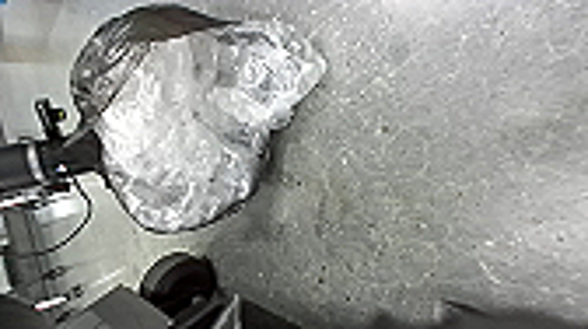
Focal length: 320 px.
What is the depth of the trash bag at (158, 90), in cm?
35.1
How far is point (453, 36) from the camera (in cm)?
28.1
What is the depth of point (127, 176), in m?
0.37
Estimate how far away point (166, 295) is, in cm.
54.4
